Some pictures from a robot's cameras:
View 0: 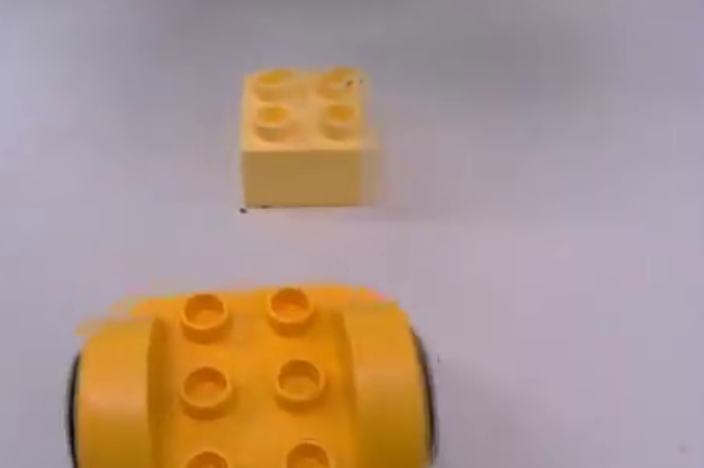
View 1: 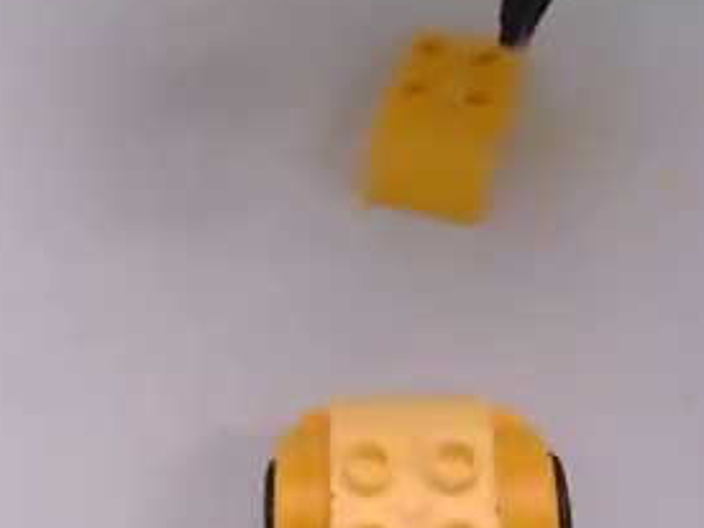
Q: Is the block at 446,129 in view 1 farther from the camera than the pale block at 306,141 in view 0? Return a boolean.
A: true
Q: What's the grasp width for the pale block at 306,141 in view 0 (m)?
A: about 0.033 metres
